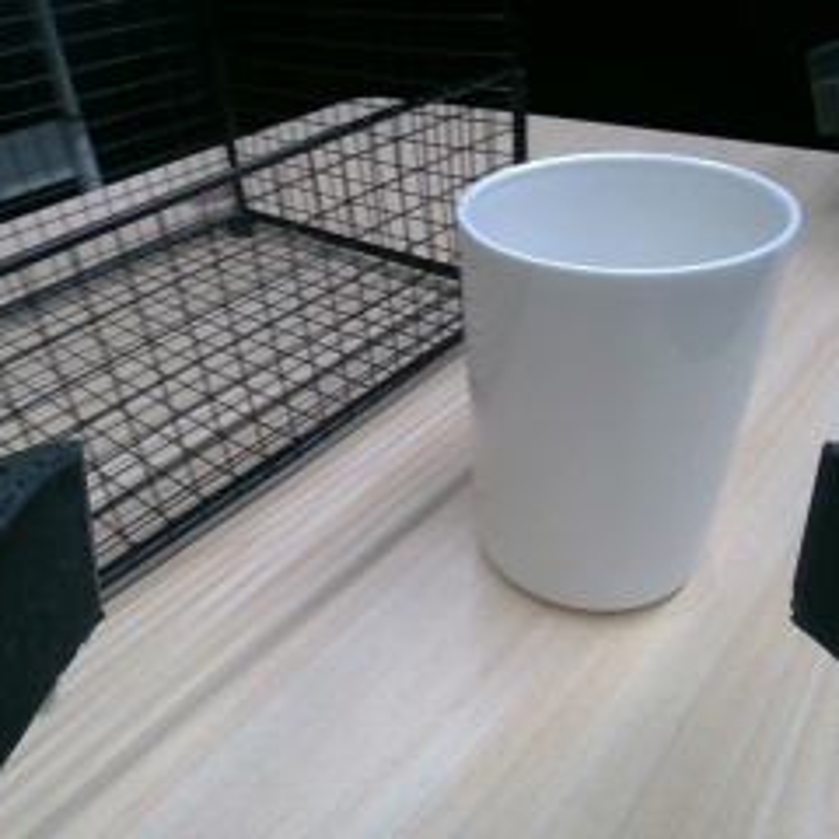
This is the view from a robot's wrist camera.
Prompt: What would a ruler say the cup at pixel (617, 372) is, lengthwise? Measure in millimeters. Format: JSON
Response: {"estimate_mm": 117}

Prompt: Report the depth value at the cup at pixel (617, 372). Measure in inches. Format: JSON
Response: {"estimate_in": 6.1}

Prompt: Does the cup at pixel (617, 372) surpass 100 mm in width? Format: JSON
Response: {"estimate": false}

